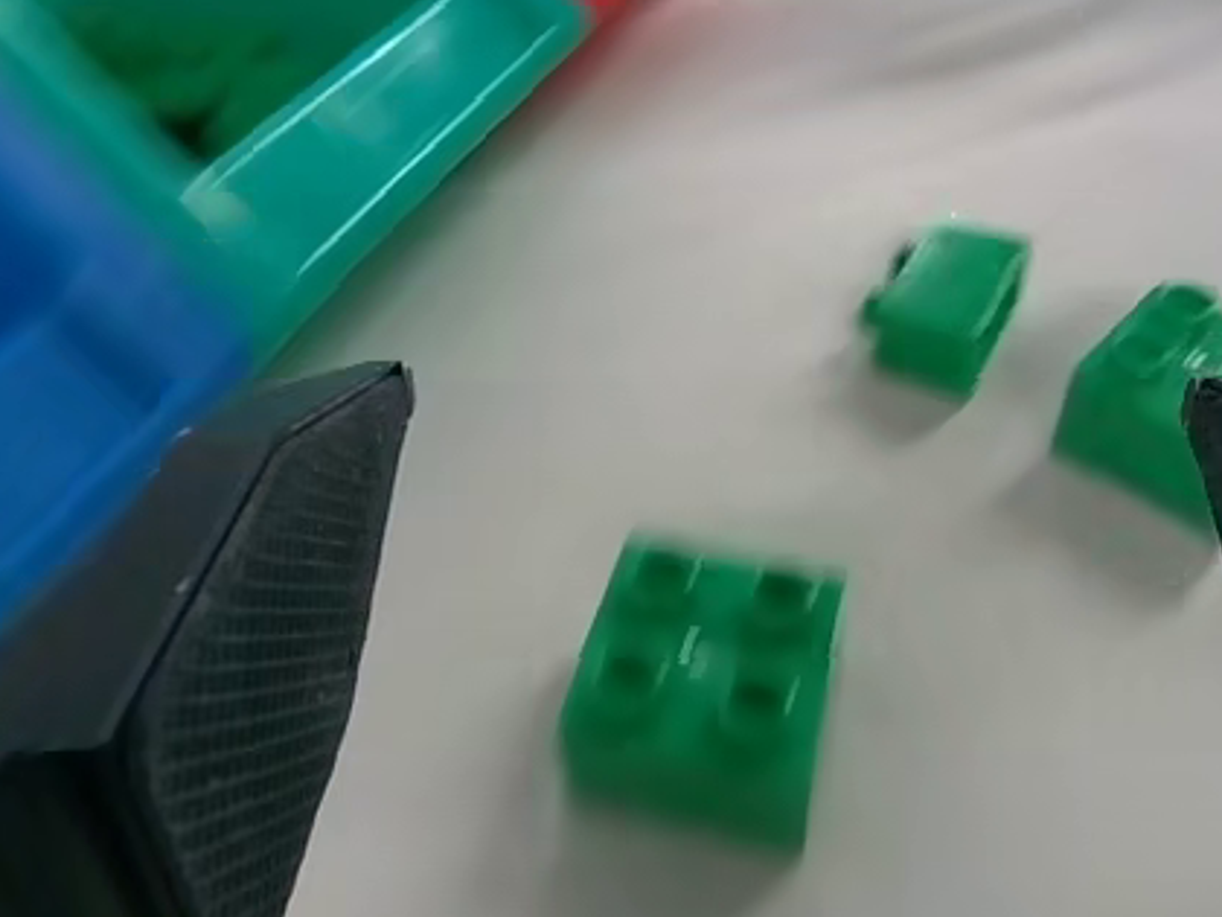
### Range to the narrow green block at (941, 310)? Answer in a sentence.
Along the camera's viewing axis, the narrow green block at (941, 310) is 20.5 centimetres out.

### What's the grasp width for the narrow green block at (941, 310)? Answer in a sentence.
Side to side, the width of the narrow green block at (941, 310) is about 2.3 centimetres.

